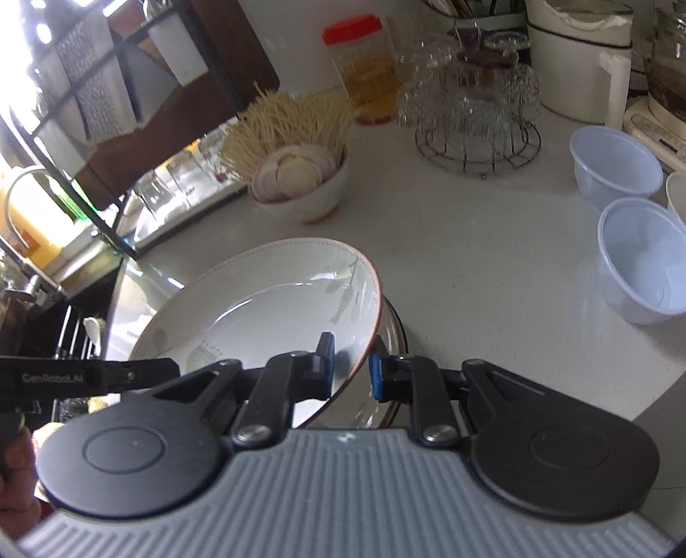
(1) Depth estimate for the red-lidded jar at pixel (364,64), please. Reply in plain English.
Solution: From where the picture was taken, the red-lidded jar at pixel (364,64) is about 40.8 centimeters away.
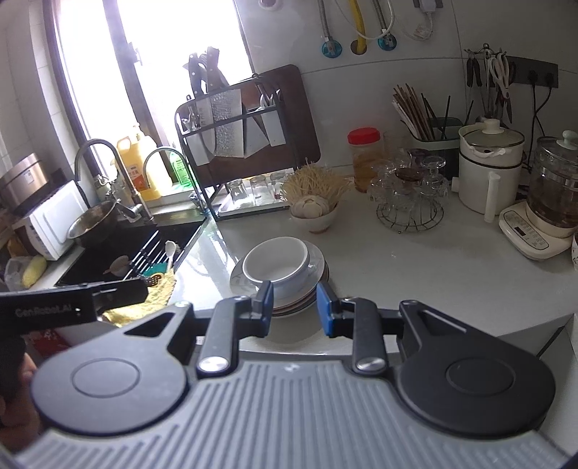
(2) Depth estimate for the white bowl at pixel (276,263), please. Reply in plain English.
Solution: From where the picture was taken, the white bowl at pixel (276,263) is about 52.8 centimeters away.
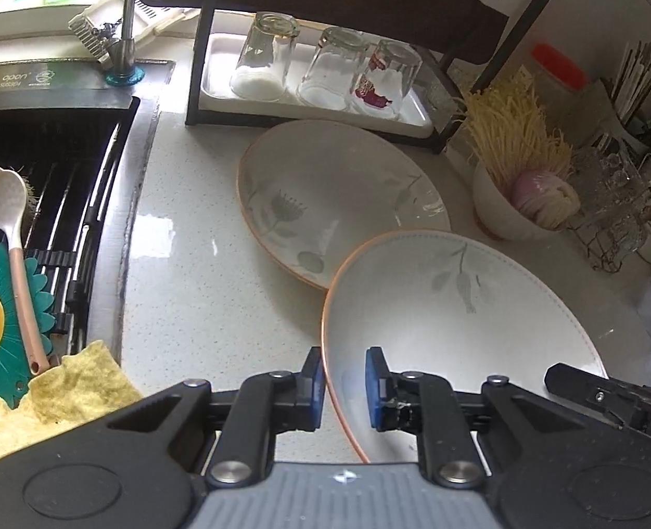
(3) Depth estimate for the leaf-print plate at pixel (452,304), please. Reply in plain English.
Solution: From where the picture was taken, the leaf-print plate at pixel (452,304) is about 22.5 centimeters away.
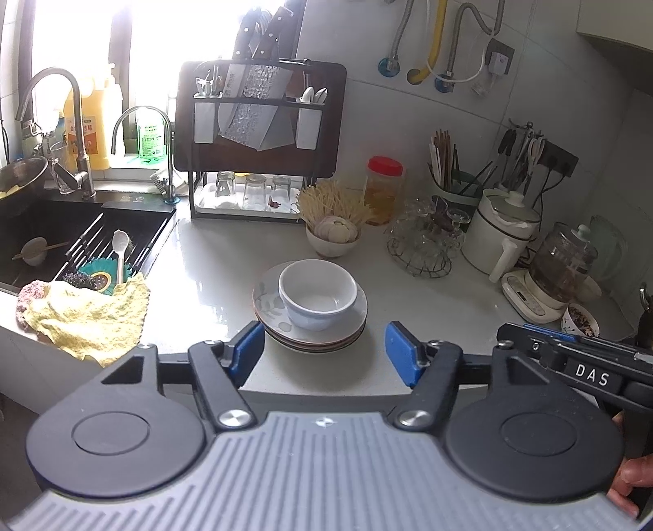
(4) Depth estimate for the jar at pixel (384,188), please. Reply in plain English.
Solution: From where the picture was taken, the jar at pixel (384,188) is about 77.8 centimeters away.
